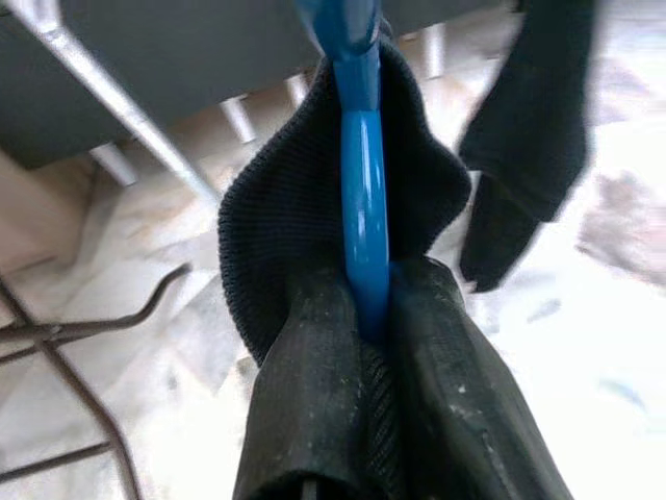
[request] Need the closer of pixel (208,270) and pixel (266,319) to the camera. Format: JSON
[reply] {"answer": "pixel (266,319)"}
[request] Who is nearer to the camera, pixel (428,195) or pixel (383,421)? Format: JSON
[reply] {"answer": "pixel (383,421)"}
[request] From the camera, how far is pixel (278,241)? Answer in m. Format: JSON
[reply] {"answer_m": 0.098}
[request] Estimate the true distance between pixel (379,222) and pixel (273,172). Answer in m. Format: JSON
[reply] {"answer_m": 0.027}
[request] Quick sanity check: pixel (273,172) more than 0.18 m out from the camera? Format: JSON
[reply] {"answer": false}
[request] How far back from the lens is pixel (379,222)? Answer in m. Format: JSON
[reply] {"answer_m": 0.080}
